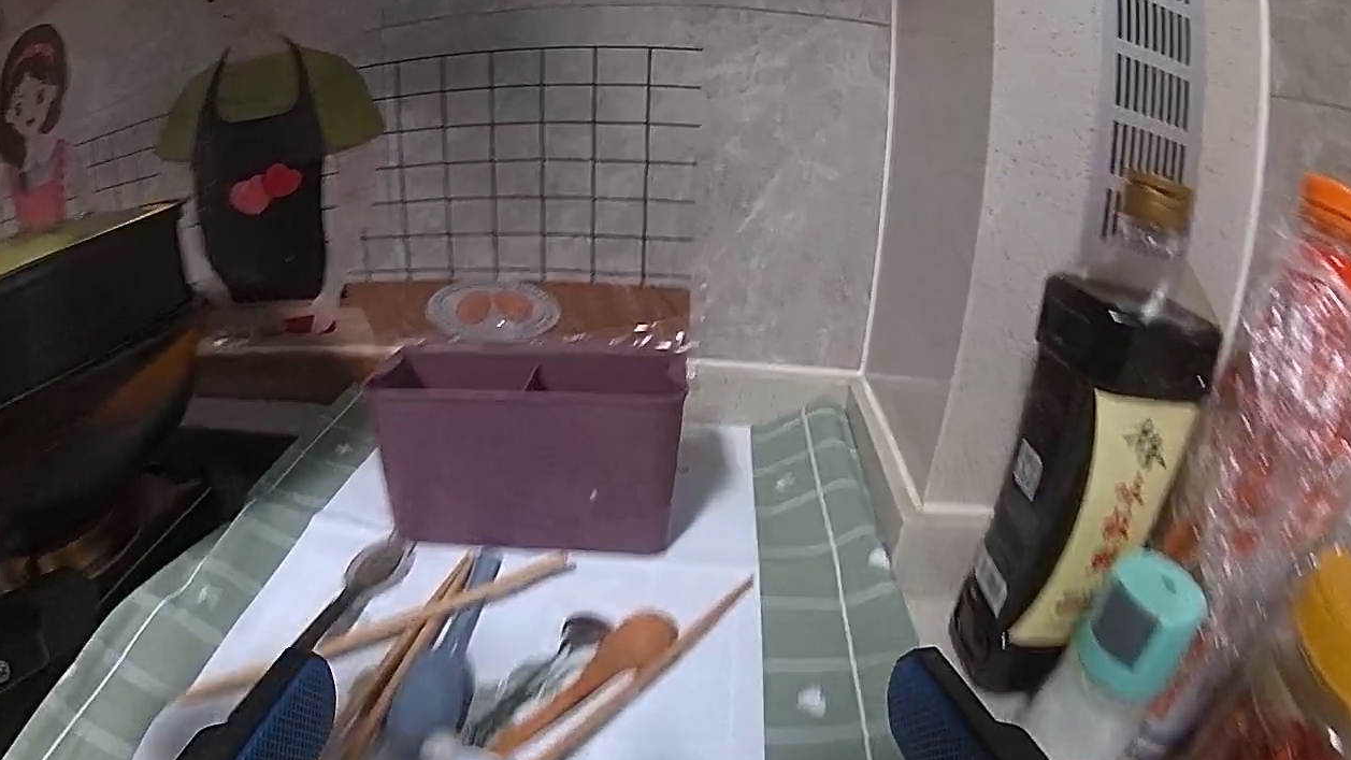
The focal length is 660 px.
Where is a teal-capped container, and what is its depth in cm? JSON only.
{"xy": [1133, 624], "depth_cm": 19.3}
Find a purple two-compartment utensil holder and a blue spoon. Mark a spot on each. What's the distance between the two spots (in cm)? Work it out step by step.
Purple two-compartment utensil holder: pixel (533, 452), depth: about 37.9 cm
Blue spoon: pixel (434, 688), depth: about 29.8 cm
Difference in the image plane: about 12.2 cm
Depth difference = 37.9 - 29.8 = 8.1 cm
Distance = sqrt(difference in the image plane^2 + depth difference^2) = sqrt(12.2^2 + 8.1^2) = 14.6 cm
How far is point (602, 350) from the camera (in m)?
0.432
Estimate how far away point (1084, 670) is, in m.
0.218
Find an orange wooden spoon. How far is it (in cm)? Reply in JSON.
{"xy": [606, 667], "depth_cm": 32.4}
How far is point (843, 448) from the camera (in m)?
0.470
